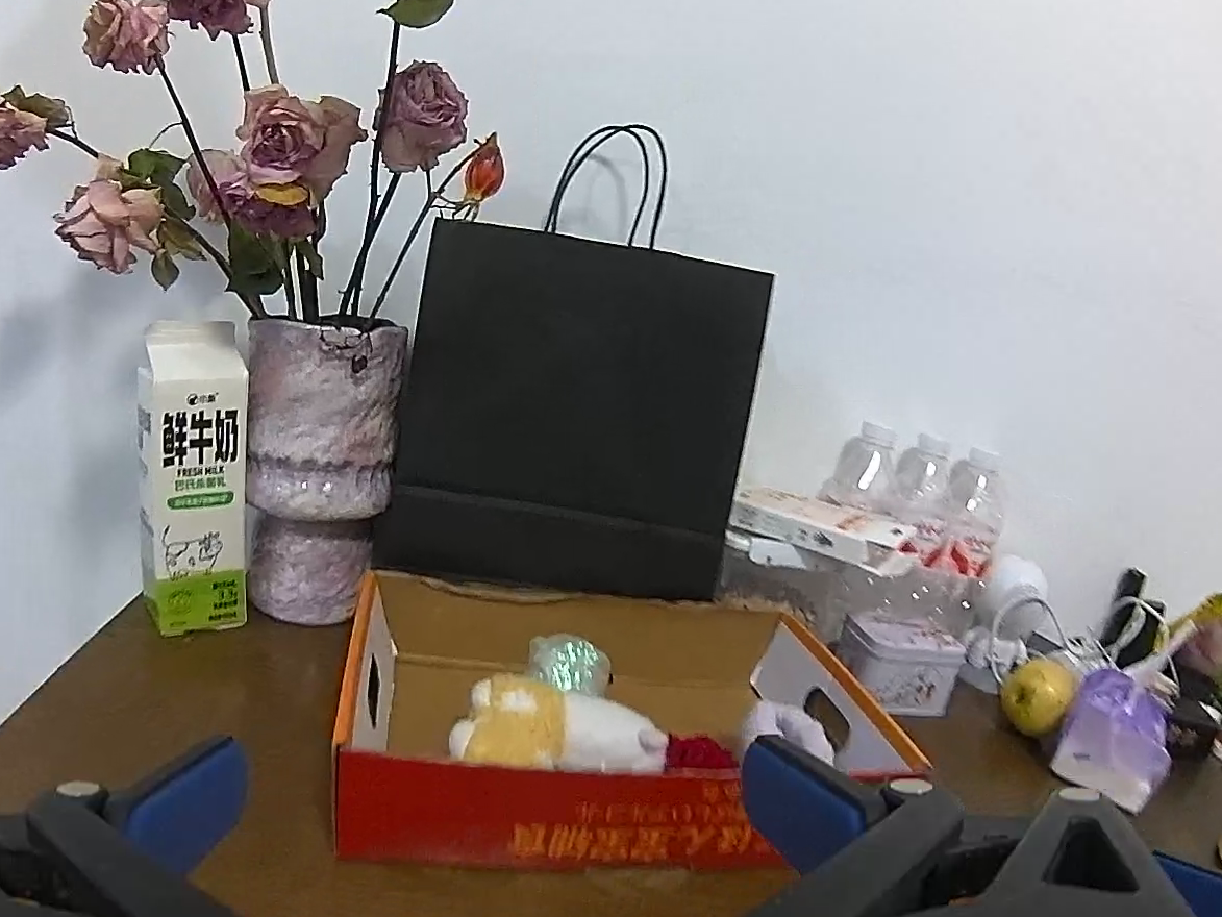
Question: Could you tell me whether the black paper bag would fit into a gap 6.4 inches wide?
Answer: nope

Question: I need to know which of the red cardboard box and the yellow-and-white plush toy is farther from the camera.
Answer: the red cardboard box

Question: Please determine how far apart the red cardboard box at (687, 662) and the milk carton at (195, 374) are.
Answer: ~17.2 inches

